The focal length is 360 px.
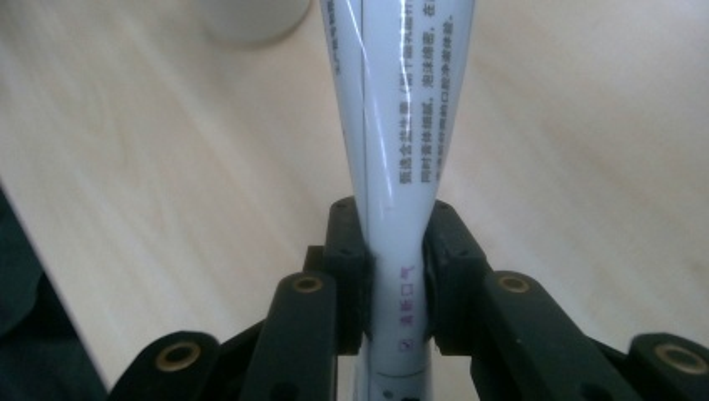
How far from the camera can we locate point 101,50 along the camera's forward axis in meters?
0.222

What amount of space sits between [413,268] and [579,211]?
0.137 metres

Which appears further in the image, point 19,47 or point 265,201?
point 19,47

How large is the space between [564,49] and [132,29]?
0.252 meters

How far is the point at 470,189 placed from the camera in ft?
0.600

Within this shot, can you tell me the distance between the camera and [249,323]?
18.1 cm

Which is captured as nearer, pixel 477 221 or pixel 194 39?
pixel 477 221

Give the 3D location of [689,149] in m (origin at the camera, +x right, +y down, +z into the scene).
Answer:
(0.164, -0.025, 0.176)

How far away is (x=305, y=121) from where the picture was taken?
19.9 cm

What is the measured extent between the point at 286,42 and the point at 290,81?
0.025m

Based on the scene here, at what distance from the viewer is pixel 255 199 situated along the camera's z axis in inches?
7.61

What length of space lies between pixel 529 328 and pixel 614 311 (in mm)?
145

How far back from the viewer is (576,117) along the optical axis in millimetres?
185

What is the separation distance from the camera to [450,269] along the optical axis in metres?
0.073

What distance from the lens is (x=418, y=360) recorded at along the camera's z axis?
0.083 m

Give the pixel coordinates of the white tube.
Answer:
[393, 126]

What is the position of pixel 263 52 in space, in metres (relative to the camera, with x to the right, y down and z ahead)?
(-0.053, -0.086, 0.211)

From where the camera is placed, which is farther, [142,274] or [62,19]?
[62,19]
